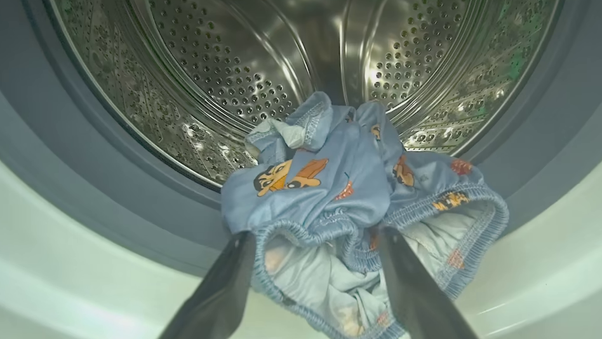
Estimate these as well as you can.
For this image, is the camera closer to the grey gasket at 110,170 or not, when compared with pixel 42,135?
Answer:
Nope.
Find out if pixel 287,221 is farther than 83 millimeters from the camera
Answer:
Yep.
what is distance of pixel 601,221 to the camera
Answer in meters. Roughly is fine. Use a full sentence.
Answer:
The range from the camera to pixel 601,221 is 0.17 meters.
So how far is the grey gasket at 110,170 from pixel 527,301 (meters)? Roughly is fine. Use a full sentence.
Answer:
Measured in 3D, the distance from the grey gasket at 110,170 to pixel 527,301 is 0.29 meters.
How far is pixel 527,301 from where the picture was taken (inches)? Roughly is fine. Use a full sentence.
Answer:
Pixel 527,301 is at a depth of 8 inches.
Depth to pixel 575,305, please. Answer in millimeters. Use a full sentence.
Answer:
Relative to the camera, pixel 575,305 sits at a depth of 185 millimeters.
